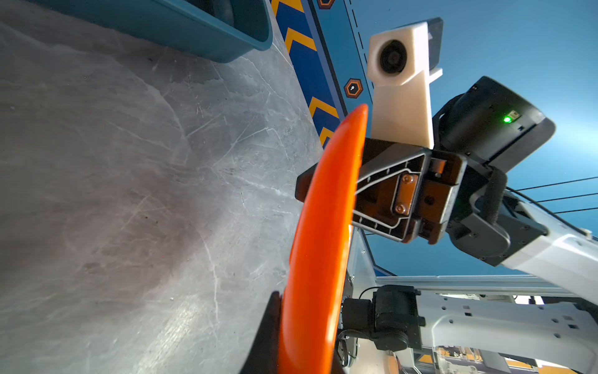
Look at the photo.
gripper to the plastic bin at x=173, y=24: go left or go right?
=> left
In the approach direction, what's the distance between the fingertips and the plastic bin (cm)? Leave out the unit.
=> 14.9
What's the left-right and up-down distance between where the gripper is pointing and the orange plate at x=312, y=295 (cm)? Leave out the unit. Use signs: + is left and down.
=> [-0.7, -3.0]
In the wrist-mounted camera's frame, is an up or a down shift needed to point at the plastic bin?
=> up
